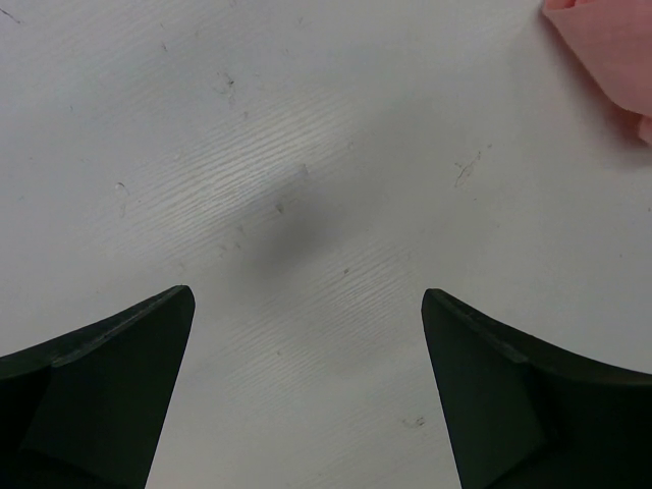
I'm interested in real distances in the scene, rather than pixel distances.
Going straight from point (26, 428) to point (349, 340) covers 9.0 in.
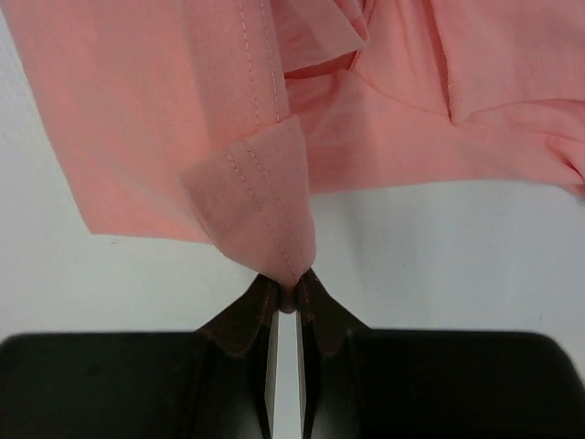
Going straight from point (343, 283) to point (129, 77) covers 7.6 in.
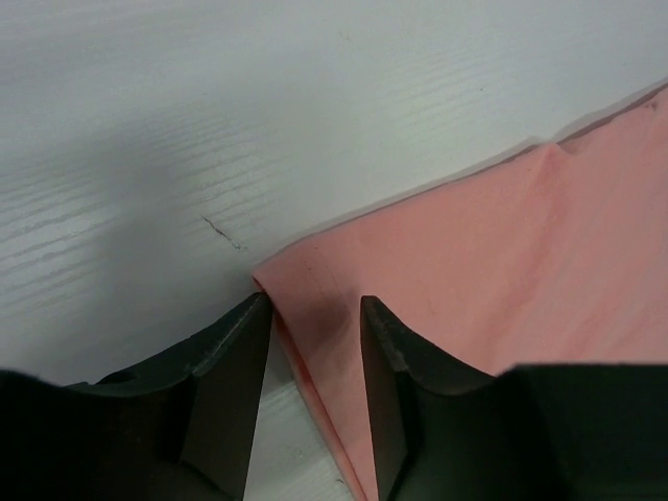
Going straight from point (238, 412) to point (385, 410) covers 1.6 in.
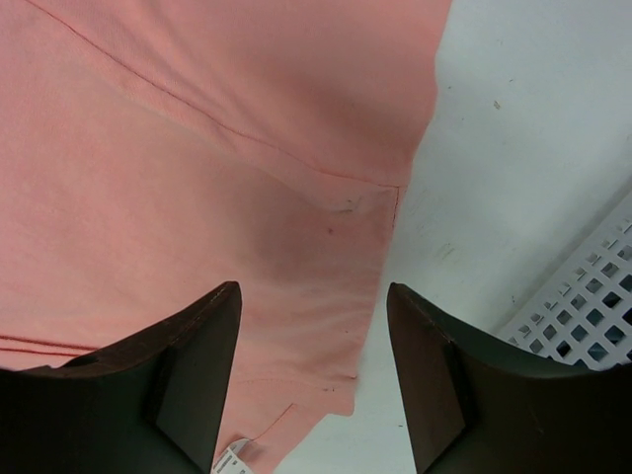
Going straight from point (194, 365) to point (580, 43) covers 7.8 in.
